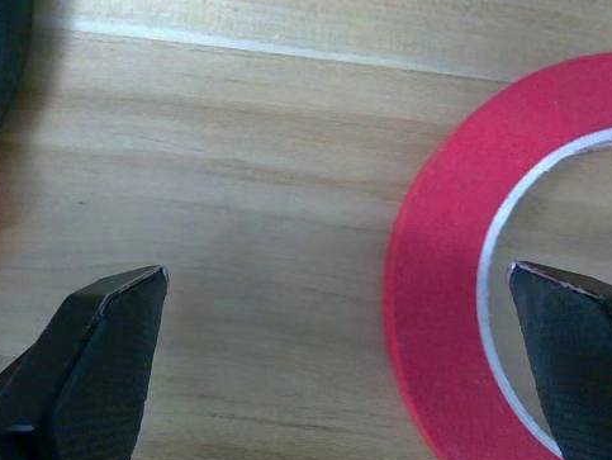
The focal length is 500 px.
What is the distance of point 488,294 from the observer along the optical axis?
0.122m

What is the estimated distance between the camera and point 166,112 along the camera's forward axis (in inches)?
4.70

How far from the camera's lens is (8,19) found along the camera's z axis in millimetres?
109

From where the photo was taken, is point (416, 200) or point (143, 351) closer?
point (143, 351)

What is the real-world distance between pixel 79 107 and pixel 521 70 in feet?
0.359

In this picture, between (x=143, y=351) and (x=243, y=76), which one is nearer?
(x=143, y=351)

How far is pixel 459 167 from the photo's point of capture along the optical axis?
0.117m

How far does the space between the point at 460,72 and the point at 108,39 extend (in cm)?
8.7

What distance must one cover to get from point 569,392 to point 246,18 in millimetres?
107

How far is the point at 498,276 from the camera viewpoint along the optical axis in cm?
12.3

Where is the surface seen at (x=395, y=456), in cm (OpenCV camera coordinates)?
(2.1, 5.2, 11.3)

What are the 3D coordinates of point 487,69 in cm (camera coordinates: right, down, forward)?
(4.6, -4.1, 12.9)

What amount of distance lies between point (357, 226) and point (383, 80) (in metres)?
0.038

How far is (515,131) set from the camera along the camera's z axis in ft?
0.390

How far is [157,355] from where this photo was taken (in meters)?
0.111

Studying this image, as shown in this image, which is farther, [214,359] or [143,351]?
[214,359]

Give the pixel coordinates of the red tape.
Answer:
[487,317]

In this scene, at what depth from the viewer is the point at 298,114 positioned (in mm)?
123
